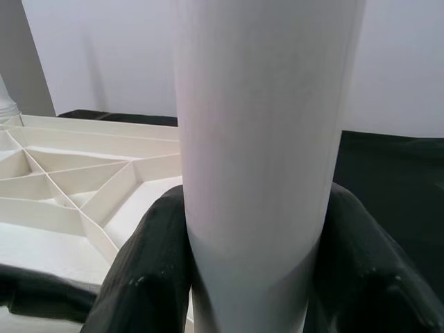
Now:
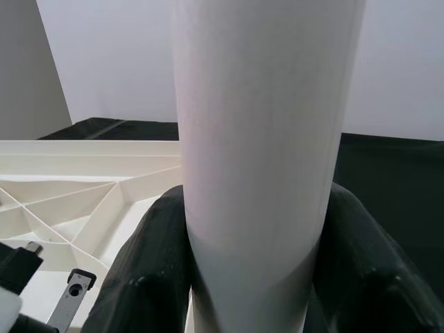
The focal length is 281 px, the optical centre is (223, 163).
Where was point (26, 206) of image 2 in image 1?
[49, 174]
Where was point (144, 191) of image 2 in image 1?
[155, 175]
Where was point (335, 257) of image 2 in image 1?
on the gripper
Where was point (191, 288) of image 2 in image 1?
on the gripper
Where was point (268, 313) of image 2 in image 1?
on the gripper
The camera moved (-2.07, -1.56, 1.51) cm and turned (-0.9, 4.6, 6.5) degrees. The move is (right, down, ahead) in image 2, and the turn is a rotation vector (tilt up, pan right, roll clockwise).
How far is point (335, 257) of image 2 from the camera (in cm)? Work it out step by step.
In image 1: it moves with the camera, so can't triangulate
Depth ≈ 6.3 cm
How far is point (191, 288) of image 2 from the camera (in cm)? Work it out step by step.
In image 1: it moves with the camera, so can't triangulate
Depth ≈ 7.4 cm
